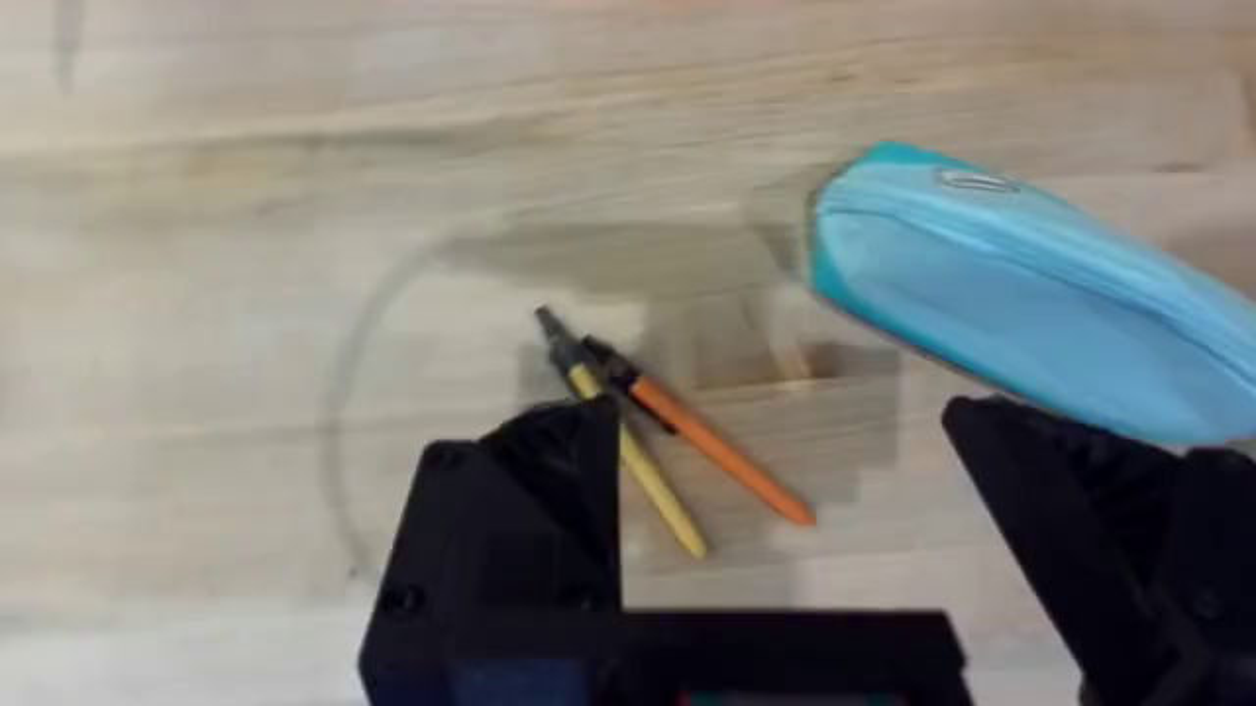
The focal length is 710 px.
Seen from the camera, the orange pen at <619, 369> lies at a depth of 34 centimeters.
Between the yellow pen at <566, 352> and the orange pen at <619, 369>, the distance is 3 centimeters.
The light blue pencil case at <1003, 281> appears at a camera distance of 28 centimeters.
